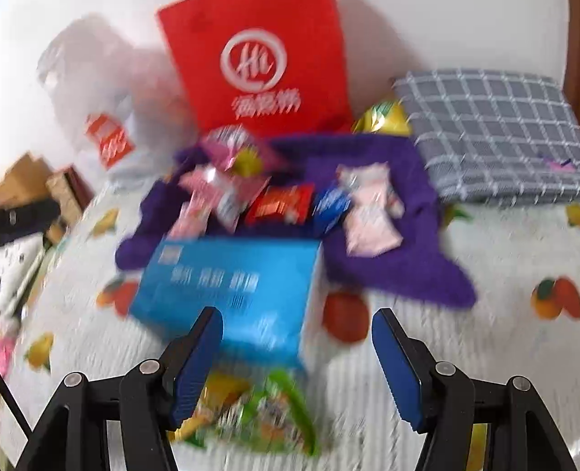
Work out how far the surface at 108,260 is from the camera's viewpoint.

340 millimetres.

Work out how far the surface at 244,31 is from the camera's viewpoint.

271 millimetres.

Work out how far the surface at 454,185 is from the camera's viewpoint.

265 millimetres.

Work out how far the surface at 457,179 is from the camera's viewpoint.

267 millimetres.

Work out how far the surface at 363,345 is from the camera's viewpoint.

209 millimetres.

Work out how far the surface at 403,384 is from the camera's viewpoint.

76 millimetres.

